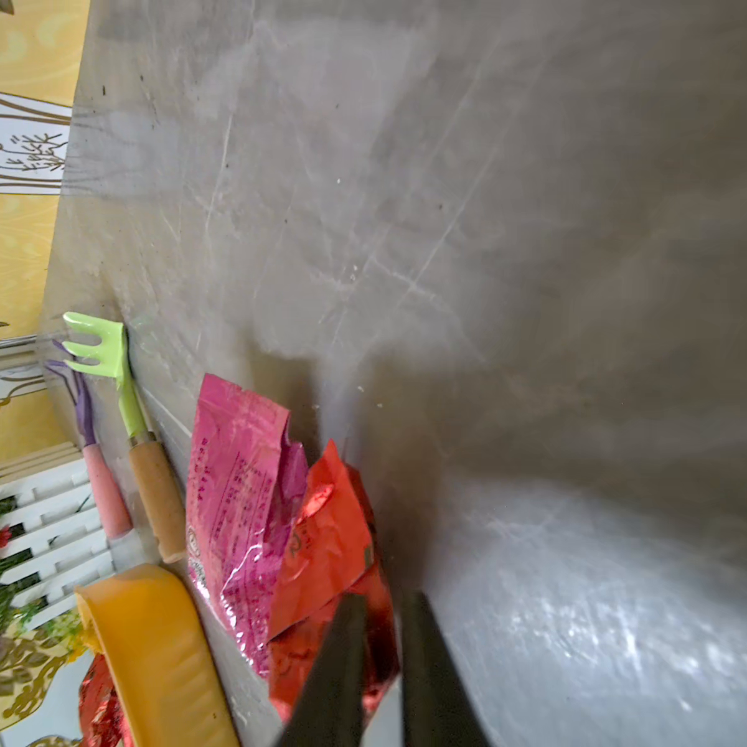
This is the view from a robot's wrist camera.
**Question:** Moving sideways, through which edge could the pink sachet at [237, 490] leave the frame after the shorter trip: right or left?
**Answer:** Left

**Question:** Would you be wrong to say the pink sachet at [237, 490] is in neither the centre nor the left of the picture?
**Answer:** Yes

